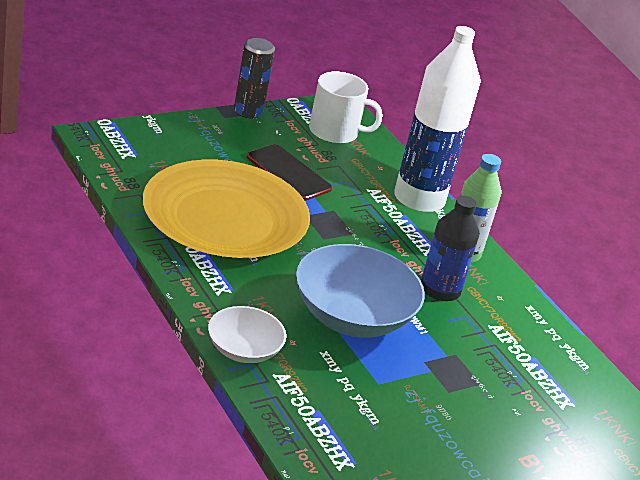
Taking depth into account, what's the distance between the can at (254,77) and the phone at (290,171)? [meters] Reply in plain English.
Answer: My estimate is 0.19 m.
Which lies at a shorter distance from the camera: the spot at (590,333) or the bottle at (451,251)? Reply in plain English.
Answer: That would be the bottle at (451,251).
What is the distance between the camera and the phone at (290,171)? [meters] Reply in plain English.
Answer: Its depth is about 2.21 m.
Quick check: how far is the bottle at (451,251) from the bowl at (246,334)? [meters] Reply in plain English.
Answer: Approximately 0.33 m.
